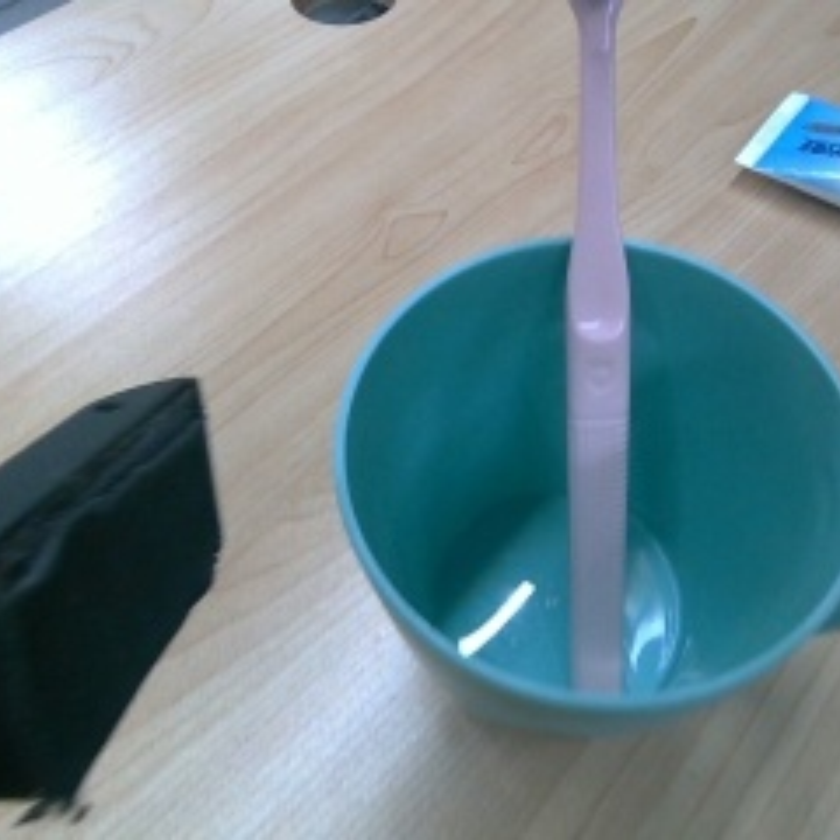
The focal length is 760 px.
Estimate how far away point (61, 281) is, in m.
0.261
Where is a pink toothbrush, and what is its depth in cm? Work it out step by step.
Location: (593, 351)
Edges: (568, 346), (628, 346)
Apparent span = 628 - 568 = 60 px
Physical span ≈ 1.1 cm
Depth = focal length * physical span / apparent span = 760 * 1.1 / 60 = 13.9 cm
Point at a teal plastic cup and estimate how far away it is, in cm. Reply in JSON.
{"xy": [740, 477], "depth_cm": 16.9}
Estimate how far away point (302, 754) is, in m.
0.191
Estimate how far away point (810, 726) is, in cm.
19.9
